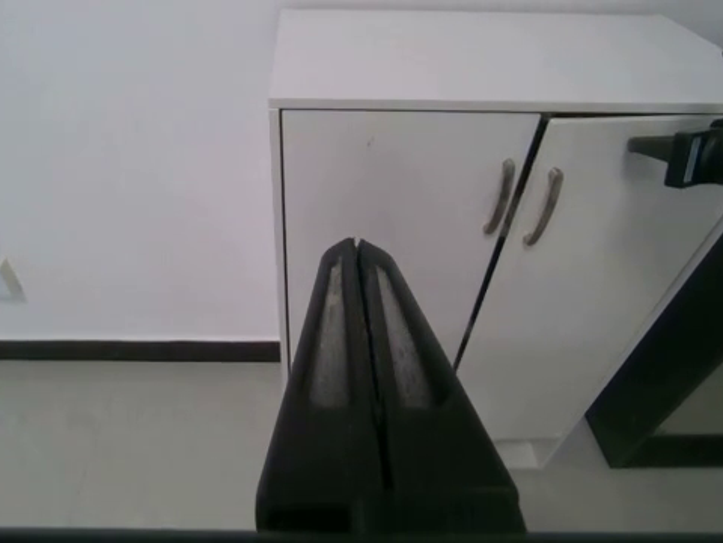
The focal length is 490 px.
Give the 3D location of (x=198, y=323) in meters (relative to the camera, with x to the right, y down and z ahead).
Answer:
(-0.355, 0.112, 1.041)

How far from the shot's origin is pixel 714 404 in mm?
909

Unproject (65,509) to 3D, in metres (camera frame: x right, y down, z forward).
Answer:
(-0.555, 0.445, 0.870)

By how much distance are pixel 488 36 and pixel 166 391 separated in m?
0.91

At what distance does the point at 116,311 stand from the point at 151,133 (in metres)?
0.44

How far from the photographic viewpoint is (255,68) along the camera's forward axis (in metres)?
0.68

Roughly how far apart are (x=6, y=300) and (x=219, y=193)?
537 millimetres

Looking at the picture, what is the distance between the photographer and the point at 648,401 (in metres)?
0.91

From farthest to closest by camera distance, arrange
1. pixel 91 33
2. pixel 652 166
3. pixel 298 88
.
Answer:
pixel 91 33, pixel 652 166, pixel 298 88

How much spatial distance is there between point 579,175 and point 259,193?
19.35 inches

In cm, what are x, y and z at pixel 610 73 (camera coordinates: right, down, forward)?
(24.9, -19.9, 52.3)

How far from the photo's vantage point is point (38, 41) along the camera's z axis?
0.62 m

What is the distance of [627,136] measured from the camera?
19.61 inches

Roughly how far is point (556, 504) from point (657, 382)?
0.32 metres

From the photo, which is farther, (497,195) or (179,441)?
(179,441)

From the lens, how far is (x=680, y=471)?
1080 mm

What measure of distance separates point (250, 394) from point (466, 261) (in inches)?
26.13

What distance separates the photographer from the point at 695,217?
0.58m

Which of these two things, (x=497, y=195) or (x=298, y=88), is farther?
(x=497, y=195)

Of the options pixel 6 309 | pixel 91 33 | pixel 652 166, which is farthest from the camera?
pixel 6 309

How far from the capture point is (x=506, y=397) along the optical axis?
2.690 ft

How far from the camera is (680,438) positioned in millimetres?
1013

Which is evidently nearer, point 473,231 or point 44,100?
point 473,231
